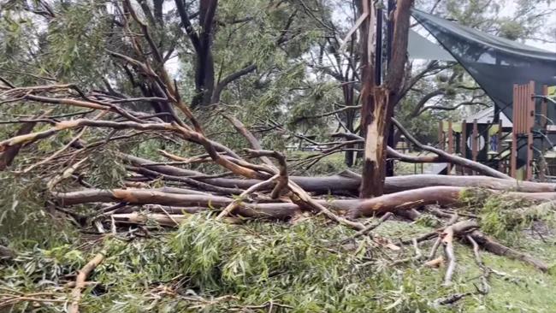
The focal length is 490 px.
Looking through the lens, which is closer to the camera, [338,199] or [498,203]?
[498,203]

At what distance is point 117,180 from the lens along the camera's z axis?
285cm

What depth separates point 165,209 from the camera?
3.39 m

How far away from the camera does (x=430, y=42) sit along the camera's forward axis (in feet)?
24.8

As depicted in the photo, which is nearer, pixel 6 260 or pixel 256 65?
pixel 6 260

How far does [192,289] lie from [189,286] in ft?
0.10

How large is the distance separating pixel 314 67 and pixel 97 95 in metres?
3.55

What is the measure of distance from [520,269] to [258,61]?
14.0ft

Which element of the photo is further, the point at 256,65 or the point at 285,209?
the point at 256,65

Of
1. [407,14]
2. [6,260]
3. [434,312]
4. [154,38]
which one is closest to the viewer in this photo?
[434,312]

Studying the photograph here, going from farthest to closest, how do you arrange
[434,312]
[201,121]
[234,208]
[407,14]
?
[201,121] > [407,14] > [234,208] > [434,312]

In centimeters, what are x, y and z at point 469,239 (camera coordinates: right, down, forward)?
(125, 55, 323)

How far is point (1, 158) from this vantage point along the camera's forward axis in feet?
9.18

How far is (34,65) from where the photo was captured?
403 cm

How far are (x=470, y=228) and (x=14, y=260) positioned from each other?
2.66 metres

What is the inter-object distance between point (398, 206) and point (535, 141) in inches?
148

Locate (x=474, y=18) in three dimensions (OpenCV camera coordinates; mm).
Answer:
(5144, -3620, 12883)

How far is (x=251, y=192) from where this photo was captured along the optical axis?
3068 millimetres

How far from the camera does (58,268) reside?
215 cm

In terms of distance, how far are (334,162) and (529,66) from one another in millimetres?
2918

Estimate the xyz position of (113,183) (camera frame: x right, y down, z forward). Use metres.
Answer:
(-0.95, 0.16, 2.83)

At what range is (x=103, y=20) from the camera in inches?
152

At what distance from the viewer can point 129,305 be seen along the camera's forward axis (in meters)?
1.74
